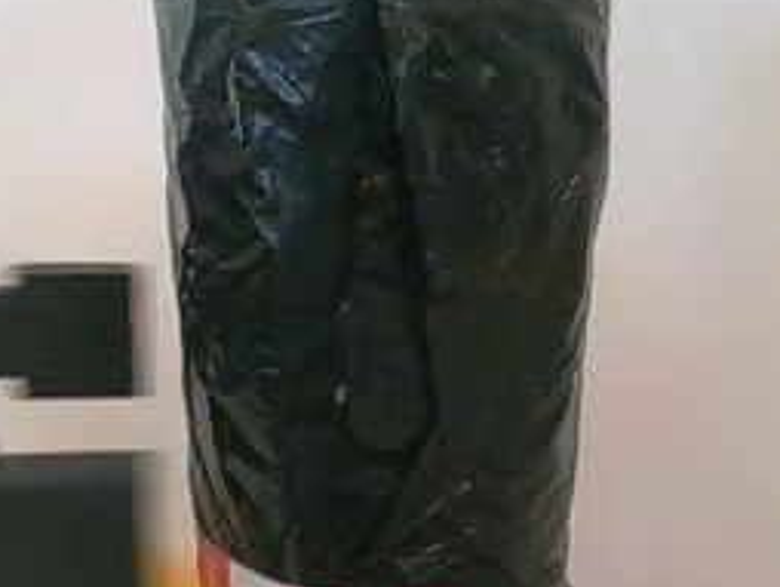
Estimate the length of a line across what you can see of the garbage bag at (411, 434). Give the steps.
Actual size ≈ 4.0 cm
Endpoints: (193, 450), (575, 423)
Size in the image = √((575 − 193)² + (450 − 423)²) = 383 px
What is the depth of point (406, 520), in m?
0.121
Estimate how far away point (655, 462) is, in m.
0.362
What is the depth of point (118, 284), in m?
0.152
